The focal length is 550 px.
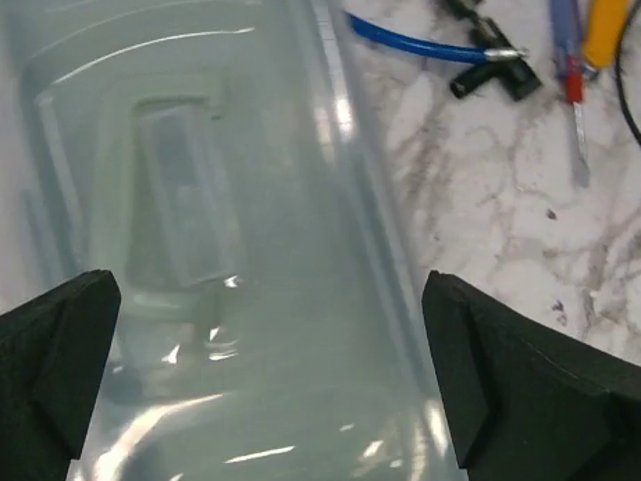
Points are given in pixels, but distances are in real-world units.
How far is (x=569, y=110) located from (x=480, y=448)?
0.444 metres

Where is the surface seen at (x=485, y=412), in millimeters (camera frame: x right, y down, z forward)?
(33, 35, 113)

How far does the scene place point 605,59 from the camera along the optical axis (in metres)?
0.477

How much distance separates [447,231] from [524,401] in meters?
0.388

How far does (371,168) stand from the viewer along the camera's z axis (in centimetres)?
47.0

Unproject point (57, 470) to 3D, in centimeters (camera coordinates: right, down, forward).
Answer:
(-5.7, 5.0, 11.7)

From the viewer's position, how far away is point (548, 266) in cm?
47.9

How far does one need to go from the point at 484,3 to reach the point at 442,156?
14.6cm

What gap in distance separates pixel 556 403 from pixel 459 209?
0.404 meters

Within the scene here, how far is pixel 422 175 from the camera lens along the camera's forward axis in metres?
0.474

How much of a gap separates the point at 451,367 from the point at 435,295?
0.021 m

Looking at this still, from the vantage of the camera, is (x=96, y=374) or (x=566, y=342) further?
(x=96, y=374)

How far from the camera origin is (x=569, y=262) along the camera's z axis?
18.91 inches

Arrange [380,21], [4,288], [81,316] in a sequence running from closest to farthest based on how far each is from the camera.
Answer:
[81,316], [4,288], [380,21]

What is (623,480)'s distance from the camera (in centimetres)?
6.7

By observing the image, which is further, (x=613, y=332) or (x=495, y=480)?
(x=613, y=332)

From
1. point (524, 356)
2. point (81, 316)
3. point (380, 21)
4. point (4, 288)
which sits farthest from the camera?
point (380, 21)

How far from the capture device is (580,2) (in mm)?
491

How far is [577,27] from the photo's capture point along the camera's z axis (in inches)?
18.71

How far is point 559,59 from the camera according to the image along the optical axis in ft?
1.577

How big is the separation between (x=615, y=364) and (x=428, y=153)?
40.3 centimetres

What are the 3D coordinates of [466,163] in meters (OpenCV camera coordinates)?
(0.126, -0.067, 0.478)

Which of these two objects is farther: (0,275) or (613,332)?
(613,332)
